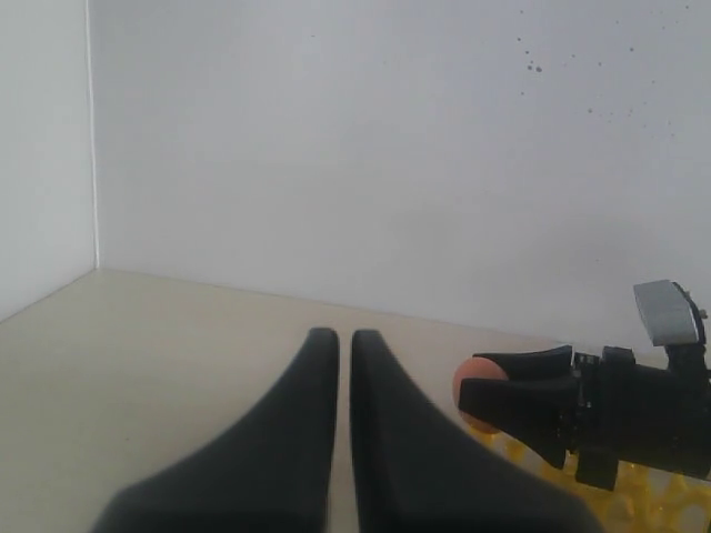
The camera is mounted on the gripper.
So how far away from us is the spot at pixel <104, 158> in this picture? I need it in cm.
Roughly 68.8 cm.

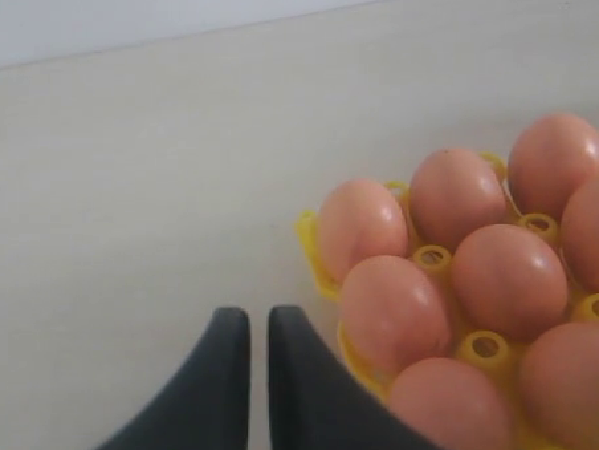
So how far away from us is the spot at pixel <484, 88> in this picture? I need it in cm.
Roughly 40.0 cm.

